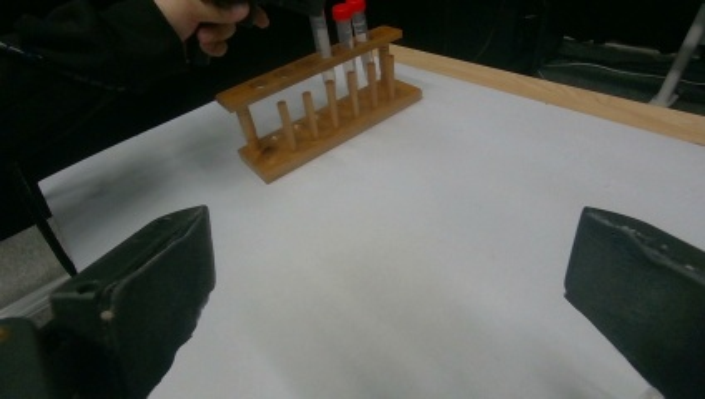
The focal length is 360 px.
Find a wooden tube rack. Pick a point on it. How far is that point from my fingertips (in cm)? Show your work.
Where the fingertips would meet: pixel (380, 220), depth: about 11.2 cm
Wooden tube rack: pixel (275, 153), depth: about 40.5 cm
Ahead = object depth - fingertip depth = 40.5 - 11.2 = 29.3 cm
Right of the fingertips: about -9.5 cm
Down from the fingertips: about -5.7 cm
Straight-line distance = sqrt(ahead^2 + right^2 + down^2) = sqrt(29.3^2 + (-9.5)^2 + (-5.7)^2) = 31.3 cm
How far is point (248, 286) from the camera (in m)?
0.294
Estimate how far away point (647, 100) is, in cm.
146.5
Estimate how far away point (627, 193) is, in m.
0.316
